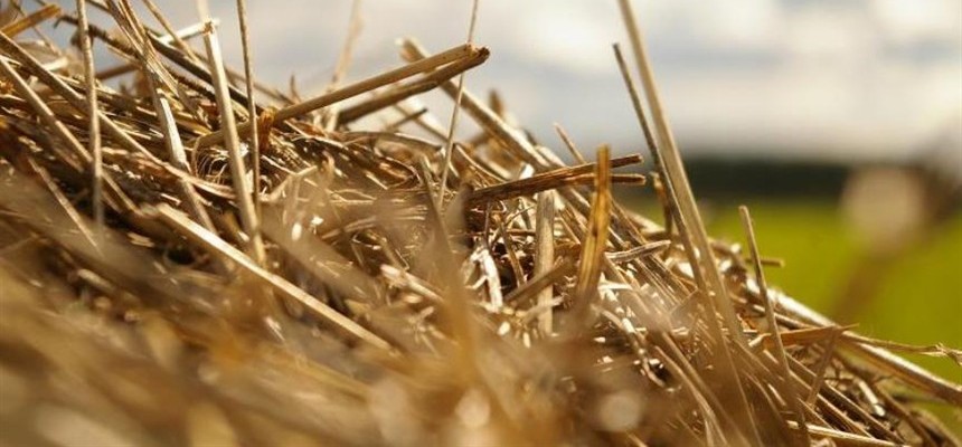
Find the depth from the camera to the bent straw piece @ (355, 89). 39.4 centimeters.
